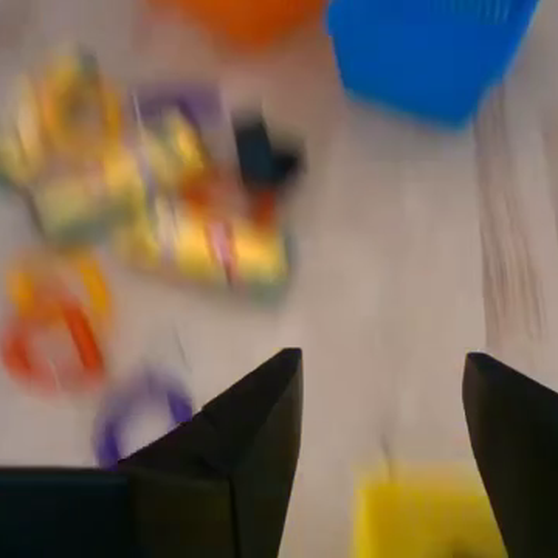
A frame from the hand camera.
Direction to move the gripper sideways, toward the orange plastic basket at pixel (247, 24): left.
To place the yellow basket at pixel (423, 509) at the orange plastic basket at pixel (247, 24), the robot would have to move it horizontally to the left in the image.
Pushing the yellow basket at pixel (423, 509) to the orange plastic basket at pixel (247, 24) moves it, in depth from the camera, farther
Centring the blue basket at pixel (427, 51) horizontally in the photo means moving it to the left.
For the yellow basket at pixel (423, 509) versus the blue basket at pixel (427, 51) in the camera frame, the vertical direction is down.
